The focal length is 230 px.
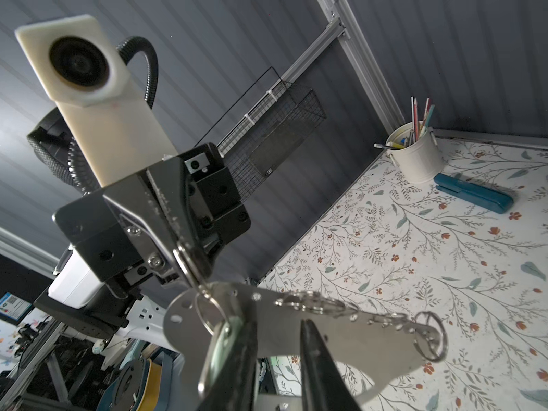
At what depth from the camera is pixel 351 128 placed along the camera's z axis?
77.3 centimetres

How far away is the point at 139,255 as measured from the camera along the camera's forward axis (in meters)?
0.152

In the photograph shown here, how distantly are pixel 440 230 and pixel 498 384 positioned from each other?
250mm

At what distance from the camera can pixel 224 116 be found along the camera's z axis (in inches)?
25.35

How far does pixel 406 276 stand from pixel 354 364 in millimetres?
438

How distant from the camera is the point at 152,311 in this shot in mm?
442

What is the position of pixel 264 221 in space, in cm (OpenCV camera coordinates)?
(-3.2, 5.0, 78.7)

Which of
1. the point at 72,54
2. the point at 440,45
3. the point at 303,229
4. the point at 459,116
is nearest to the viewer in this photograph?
the point at 72,54

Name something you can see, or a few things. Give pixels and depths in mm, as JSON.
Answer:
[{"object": "keys", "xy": [221, 341], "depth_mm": 78}]

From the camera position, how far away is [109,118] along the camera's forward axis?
133 millimetres

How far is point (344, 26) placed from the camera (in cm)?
64.4

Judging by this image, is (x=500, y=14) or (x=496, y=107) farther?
(x=496, y=107)

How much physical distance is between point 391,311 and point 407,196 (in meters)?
0.279

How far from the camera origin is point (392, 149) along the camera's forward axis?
569 mm

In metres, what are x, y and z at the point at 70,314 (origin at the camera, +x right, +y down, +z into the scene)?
(-0.304, 0.152, 0.353)

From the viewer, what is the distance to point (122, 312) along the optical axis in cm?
41.5

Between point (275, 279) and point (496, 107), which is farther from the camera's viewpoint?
point (275, 279)
